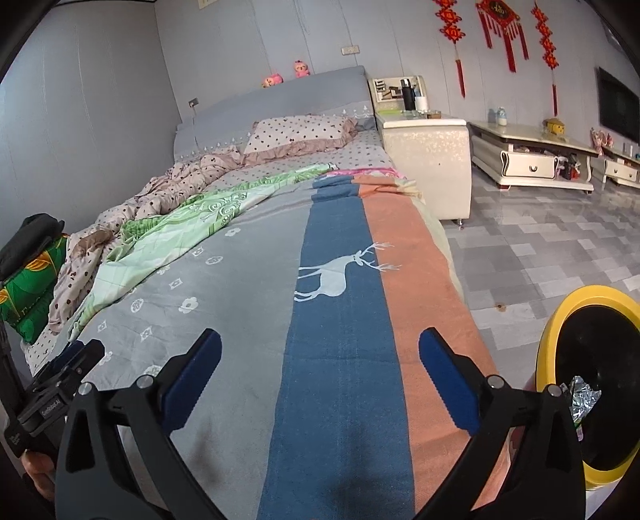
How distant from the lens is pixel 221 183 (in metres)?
1.38

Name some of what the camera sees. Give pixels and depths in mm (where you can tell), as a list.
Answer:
- grey tiled floor (540, 247)
- crumpled silver wrapper (581, 399)
- low TV cabinet (532, 156)
- white nightstand (428, 147): 1045 mm

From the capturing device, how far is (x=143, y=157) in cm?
172.1

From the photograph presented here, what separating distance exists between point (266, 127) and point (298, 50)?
3.102 feet

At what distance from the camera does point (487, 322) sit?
74.7 centimetres

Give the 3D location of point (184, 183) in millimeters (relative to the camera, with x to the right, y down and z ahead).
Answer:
(-997, -561, 1530)

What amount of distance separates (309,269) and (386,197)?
0.26m

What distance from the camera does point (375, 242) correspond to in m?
0.41

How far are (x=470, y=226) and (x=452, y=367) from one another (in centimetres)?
144.0

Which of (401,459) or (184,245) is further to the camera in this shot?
(184,245)

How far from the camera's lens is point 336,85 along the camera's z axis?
5.347ft

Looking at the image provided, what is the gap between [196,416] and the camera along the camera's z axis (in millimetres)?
224

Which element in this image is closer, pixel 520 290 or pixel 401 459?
pixel 401 459

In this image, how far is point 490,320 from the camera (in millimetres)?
749

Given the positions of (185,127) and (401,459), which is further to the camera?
(185,127)

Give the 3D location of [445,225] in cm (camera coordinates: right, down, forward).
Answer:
(72.6, -20.5, 130.1)

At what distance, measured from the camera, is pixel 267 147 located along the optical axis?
1.55 m

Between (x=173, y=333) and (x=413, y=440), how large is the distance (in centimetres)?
39.8
